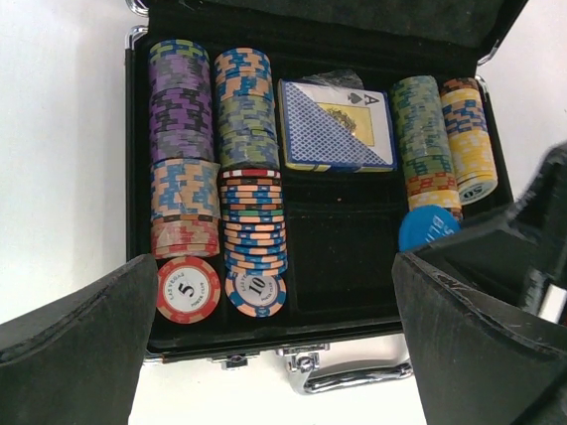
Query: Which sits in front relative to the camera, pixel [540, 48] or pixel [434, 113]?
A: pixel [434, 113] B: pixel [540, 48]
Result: A
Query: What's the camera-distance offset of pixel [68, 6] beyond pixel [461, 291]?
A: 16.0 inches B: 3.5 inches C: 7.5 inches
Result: C
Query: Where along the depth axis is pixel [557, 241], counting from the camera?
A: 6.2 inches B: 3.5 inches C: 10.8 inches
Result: A
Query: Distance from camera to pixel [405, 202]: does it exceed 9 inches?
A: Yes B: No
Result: A
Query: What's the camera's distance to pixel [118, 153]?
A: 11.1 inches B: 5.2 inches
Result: A
